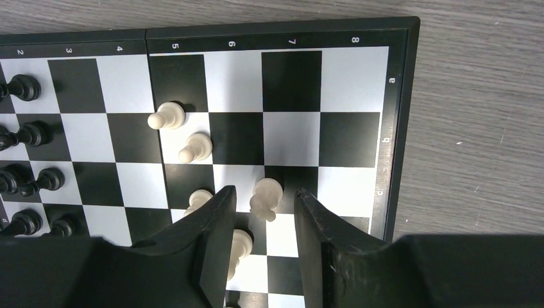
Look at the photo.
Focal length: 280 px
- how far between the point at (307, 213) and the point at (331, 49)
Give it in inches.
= 3.4
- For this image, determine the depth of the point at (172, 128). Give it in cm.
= 15.9
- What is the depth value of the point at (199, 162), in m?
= 0.169
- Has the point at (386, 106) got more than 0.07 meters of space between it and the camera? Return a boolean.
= True
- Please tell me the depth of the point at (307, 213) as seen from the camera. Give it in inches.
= 3.9
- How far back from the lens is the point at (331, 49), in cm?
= 14.1
